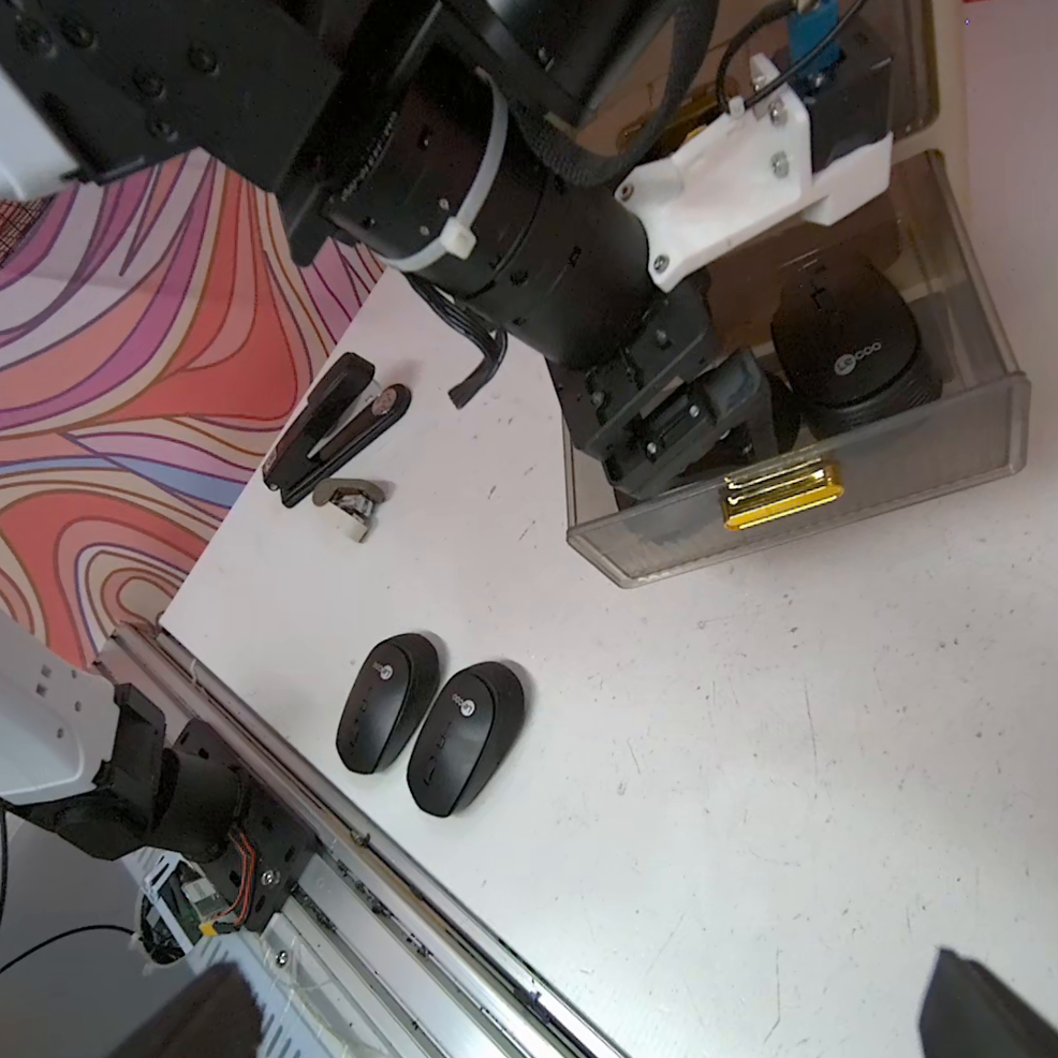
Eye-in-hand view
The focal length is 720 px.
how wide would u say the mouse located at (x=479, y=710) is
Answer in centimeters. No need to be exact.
6
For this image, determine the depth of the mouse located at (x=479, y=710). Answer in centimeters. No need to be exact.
45
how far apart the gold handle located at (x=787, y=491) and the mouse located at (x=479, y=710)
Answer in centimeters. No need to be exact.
23
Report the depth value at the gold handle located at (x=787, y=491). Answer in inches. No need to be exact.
13
